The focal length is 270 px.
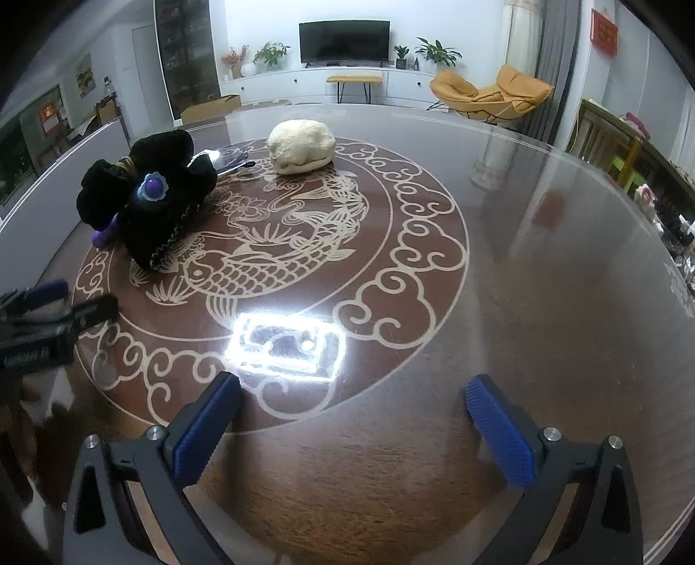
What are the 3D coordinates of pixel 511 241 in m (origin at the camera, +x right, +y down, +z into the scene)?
(0.118, -0.042, 0.169)

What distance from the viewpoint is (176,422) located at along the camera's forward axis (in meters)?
0.068

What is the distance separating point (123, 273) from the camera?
0.153 metres

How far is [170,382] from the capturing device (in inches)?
4.26

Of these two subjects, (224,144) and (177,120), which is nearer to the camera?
(224,144)

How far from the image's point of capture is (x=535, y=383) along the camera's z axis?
0.353 ft

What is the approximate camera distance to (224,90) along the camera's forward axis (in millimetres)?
1953

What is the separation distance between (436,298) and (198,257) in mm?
153

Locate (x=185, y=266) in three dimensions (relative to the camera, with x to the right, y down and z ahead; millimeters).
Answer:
(-112, -22, 154)

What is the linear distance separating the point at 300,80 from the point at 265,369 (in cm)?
277.7

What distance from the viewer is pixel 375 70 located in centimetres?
172.8

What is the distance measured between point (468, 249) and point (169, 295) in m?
0.194

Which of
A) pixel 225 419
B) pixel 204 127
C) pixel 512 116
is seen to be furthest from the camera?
pixel 512 116

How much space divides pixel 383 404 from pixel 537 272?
0.138 m

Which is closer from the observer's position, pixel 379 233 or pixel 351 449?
pixel 351 449

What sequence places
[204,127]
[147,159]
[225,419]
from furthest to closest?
1. [204,127]
2. [147,159]
3. [225,419]

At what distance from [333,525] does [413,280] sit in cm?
12.7

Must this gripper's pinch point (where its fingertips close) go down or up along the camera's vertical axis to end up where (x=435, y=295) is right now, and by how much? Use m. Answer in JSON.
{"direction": "up", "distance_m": 0.038}

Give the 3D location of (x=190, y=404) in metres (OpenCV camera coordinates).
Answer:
(-0.058, 0.038, 0.078)

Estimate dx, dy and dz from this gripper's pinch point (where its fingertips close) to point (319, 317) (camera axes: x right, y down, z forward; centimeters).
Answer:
(-1.7, -2.7, 0.3)

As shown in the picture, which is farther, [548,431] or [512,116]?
[512,116]

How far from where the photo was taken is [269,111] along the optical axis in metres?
0.390

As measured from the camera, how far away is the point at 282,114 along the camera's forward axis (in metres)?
0.363

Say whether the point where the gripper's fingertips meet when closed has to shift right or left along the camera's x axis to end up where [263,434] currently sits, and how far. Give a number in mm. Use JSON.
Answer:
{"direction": "left", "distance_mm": 38}

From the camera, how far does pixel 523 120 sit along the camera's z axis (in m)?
1.439

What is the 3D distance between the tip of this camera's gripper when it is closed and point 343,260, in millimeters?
64

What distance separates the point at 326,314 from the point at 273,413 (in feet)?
0.181
